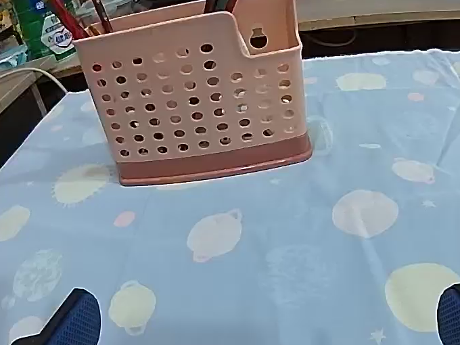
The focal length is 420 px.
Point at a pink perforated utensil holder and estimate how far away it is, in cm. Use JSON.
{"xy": [193, 95], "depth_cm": 33.2}
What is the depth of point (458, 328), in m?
0.10
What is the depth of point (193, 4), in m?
0.35
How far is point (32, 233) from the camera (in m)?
0.34
